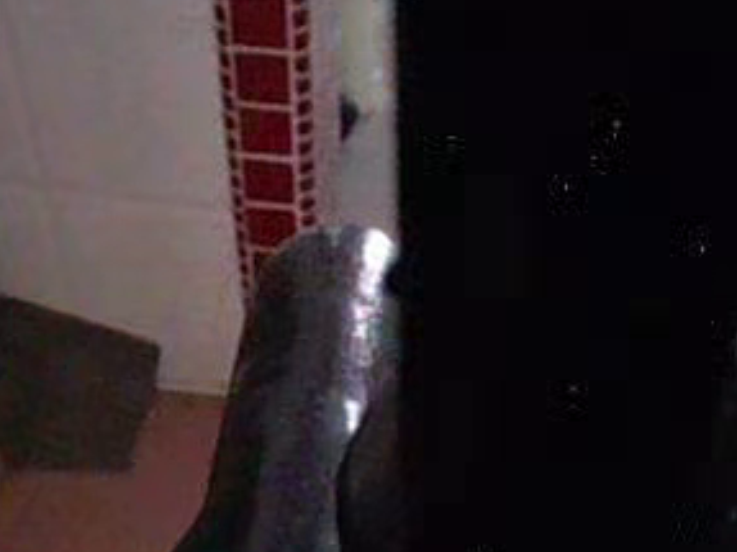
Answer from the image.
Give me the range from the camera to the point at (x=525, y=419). 6.3 centimeters
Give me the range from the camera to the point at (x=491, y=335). 6.3 centimeters
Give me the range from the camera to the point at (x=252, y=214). 92.8 centimeters
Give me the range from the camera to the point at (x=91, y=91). 88.0 centimeters
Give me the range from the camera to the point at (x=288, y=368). 8.8 centimeters
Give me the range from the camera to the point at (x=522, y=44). 5.9 centimeters
